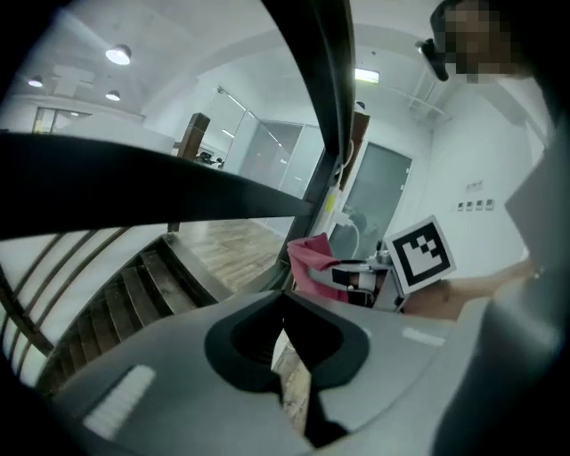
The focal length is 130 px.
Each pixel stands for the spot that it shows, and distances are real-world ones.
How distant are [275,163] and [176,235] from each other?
7.342ft

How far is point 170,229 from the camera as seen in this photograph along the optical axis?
113.3 cm

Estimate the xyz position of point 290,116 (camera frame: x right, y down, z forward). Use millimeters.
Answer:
(160, -2307, 2307)

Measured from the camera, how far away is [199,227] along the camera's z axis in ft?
5.12

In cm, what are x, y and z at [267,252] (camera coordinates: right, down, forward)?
(-19.6, 31.0, 169.6)

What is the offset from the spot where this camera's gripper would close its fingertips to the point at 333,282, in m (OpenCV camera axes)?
(0.057, 0.017, 0.051)

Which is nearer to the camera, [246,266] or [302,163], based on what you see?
[246,266]

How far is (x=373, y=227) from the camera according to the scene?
6.757 ft

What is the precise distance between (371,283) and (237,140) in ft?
10.64

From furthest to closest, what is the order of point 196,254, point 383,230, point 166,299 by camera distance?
point 383,230
point 196,254
point 166,299

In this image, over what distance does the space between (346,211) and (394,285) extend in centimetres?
239.3

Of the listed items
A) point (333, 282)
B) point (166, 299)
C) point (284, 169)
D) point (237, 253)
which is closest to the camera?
point (333, 282)

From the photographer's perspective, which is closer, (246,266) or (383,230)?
(246,266)

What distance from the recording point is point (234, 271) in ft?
3.62

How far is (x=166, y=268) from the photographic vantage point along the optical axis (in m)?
0.92

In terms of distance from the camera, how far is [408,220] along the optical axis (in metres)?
1.64

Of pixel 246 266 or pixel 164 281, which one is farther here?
pixel 246 266

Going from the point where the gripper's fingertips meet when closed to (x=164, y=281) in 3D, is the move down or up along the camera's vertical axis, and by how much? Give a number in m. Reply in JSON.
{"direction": "down", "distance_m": 0.364}

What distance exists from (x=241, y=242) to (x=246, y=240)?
0.12m

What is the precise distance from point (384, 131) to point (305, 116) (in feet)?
4.93

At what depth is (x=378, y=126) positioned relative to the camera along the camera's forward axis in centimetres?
173.1

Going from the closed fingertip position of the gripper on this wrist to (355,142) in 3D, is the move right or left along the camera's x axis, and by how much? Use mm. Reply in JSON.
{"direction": "right", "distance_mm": 286}

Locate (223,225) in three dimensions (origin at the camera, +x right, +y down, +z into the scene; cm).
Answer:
(-89.2, -3.7, 191.6)

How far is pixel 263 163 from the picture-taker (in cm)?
274.2

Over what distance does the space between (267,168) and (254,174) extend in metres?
0.34

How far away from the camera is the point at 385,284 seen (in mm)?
113

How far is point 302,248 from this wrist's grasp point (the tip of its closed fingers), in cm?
9.8
